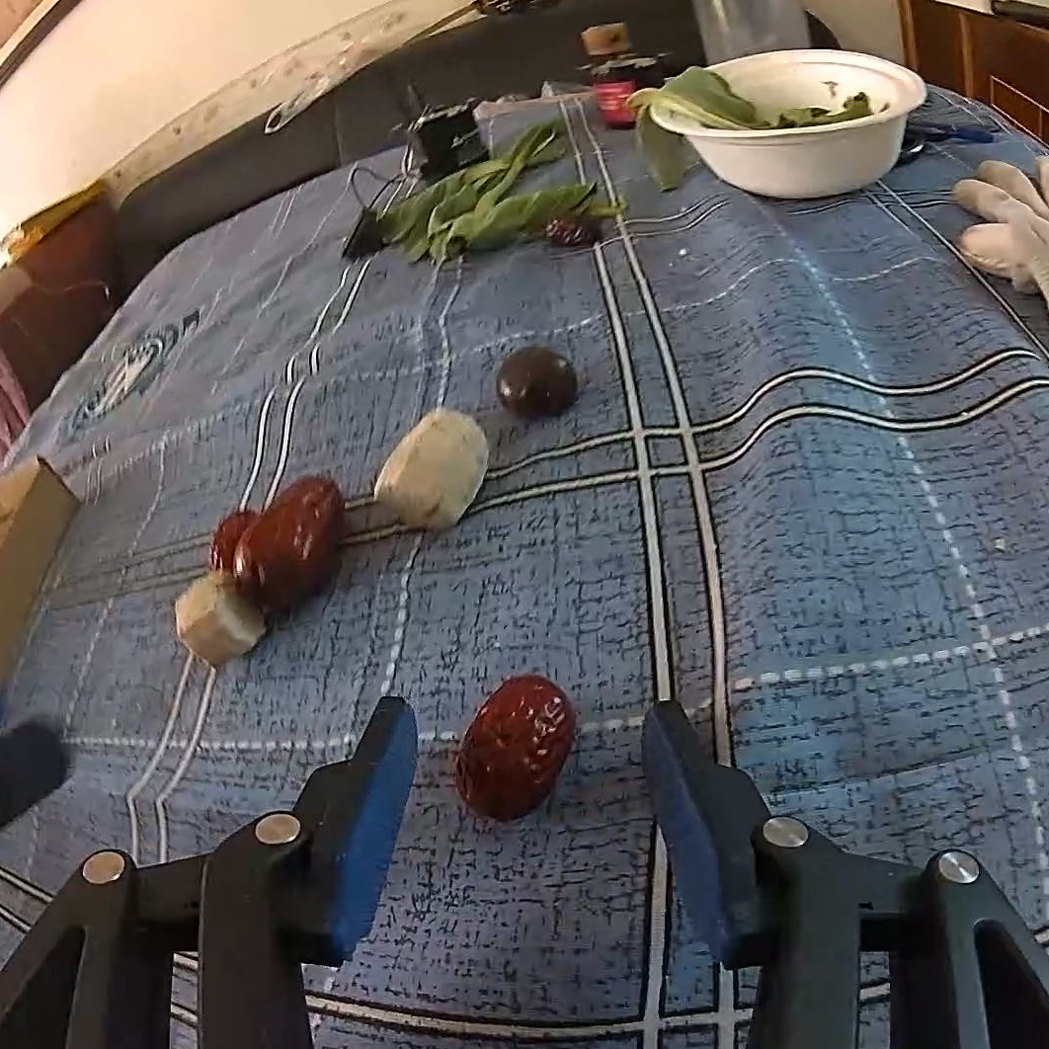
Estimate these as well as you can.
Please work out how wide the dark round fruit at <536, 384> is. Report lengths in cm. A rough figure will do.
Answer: Roughly 3 cm
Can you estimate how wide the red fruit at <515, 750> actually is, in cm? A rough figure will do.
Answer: Roughly 2 cm
